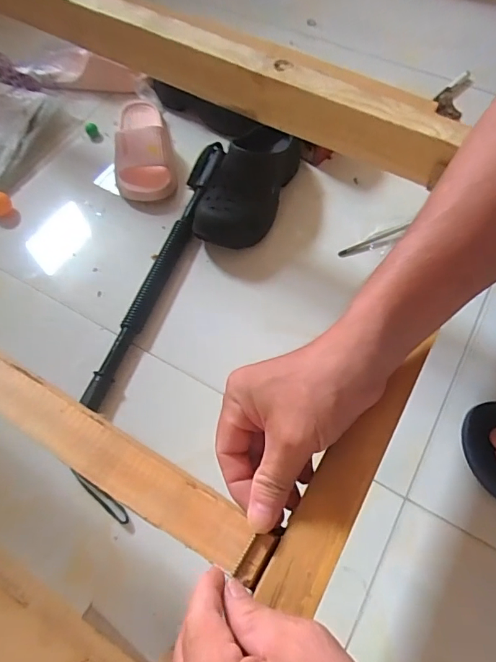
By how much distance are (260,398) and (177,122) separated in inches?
28.28

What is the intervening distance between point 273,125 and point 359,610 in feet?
1.91

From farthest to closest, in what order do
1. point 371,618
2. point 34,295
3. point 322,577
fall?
point 34,295 → point 371,618 → point 322,577

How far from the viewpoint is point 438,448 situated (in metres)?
0.58

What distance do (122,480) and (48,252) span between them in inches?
21.10

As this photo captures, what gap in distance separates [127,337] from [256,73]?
0.38 m

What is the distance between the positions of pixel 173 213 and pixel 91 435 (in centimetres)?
49.5

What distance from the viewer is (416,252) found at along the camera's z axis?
277 millimetres

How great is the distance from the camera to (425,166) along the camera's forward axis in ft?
1.57

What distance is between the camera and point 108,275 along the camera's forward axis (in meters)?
0.70

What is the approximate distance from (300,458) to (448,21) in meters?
1.05

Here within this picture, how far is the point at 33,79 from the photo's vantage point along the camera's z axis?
86.1 cm

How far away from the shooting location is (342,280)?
0.69m

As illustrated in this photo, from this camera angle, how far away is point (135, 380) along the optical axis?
0.62 meters

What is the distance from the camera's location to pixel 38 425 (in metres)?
0.32

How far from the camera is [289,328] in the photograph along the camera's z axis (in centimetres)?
66.0

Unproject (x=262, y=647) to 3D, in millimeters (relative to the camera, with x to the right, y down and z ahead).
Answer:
(7, 157, 220)

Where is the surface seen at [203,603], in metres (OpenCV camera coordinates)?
(-0.024, 0.148, 0.241)

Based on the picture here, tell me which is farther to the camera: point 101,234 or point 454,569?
point 101,234

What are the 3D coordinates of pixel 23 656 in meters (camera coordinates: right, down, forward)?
(-0.155, 0.224, 0.310)

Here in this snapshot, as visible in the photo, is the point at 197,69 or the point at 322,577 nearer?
the point at 322,577

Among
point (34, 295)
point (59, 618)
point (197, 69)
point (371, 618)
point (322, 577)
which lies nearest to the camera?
point (322, 577)

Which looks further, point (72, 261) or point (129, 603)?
point (72, 261)
